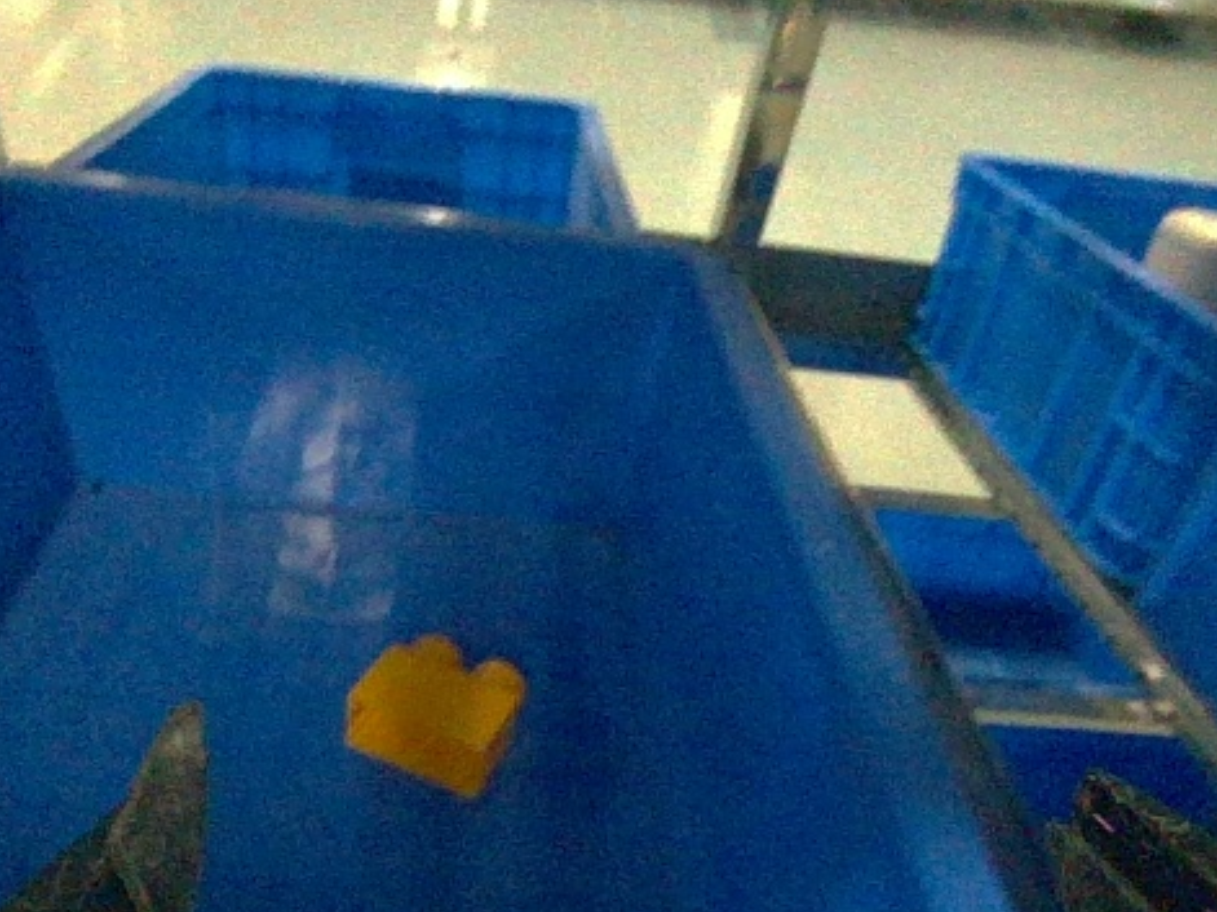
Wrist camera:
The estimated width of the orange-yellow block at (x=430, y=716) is 6.7 cm.
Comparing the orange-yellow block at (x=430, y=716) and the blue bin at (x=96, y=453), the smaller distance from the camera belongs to the orange-yellow block.
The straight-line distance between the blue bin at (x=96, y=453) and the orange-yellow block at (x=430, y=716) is 26.6 cm.
